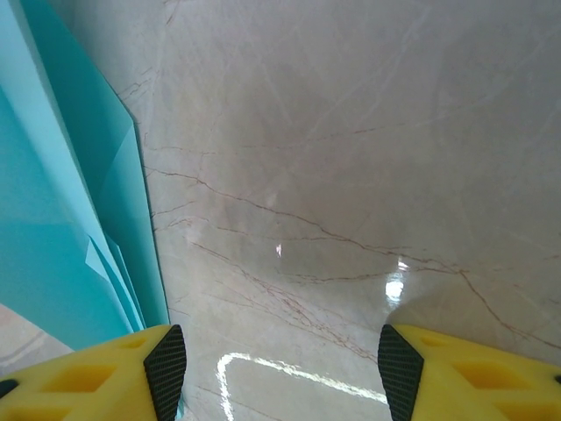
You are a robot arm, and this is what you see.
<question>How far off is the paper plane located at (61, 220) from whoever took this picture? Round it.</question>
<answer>About 0.13 m from the camera.</answer>
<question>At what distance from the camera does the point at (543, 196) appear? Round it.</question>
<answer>Its depth is about 0.06 m.</answer>
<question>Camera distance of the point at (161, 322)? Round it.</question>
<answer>Looks like 0.14 m.</answer>
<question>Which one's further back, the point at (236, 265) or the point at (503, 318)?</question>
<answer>The point at (236, 265) is more distant.</answer>
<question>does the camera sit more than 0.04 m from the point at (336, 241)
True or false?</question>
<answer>true</answer>
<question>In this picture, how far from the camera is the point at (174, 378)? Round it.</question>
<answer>That's 0.09 m.</answer>
